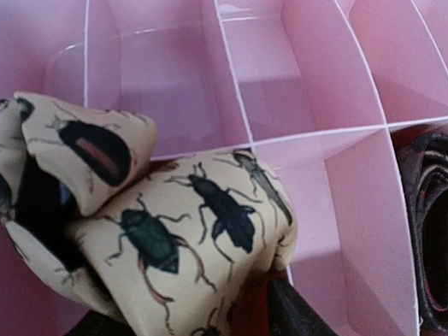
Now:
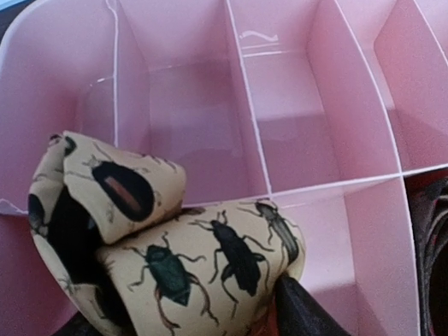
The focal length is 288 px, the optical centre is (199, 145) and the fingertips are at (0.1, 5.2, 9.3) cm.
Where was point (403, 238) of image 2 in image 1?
[391, 193]
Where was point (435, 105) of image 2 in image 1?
[414, 67]
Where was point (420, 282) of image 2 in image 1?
[413, 239]
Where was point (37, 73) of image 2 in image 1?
[3, 38]
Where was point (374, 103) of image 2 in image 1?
[355, 61]
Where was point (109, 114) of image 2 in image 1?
[79, 83]
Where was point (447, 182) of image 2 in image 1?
[433, 135]
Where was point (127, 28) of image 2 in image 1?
out of view
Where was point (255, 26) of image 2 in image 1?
out of view
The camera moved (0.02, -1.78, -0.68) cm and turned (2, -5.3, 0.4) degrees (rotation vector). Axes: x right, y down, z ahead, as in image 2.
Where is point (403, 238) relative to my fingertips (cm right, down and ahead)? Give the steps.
Same point in image 1: (391, 193)
Lens distortion: too large to triangulate
Estimated depth ≈ 9.6 cm
Right of the camera ≈ 8.6 cm
Down from the camera ≈ 3.9 cm
Offset = (right, down, depth) - fingertips = (8.6, 3.9, 9.6) - (0.1, 5.2, 9.3) = (8.5, -1.3, 0.3) cm
Between the fingers? no
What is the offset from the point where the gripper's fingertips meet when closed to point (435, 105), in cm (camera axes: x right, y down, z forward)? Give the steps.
Same point in image 1: (414, 67)
Lens distortion: too large to triangulate
Estimated depth ≈ 12.7 cm
Right of the camera ≈ 13.7 cm
Down from the camera ≈ -2.3 cm
Offset = (right, down, depth) - fingertips = (13.7, -2.3, 12.7) - (0.1, 5.2, 9.3) = (13.6, -7.5, 3.4) cm
Between the fingers? no
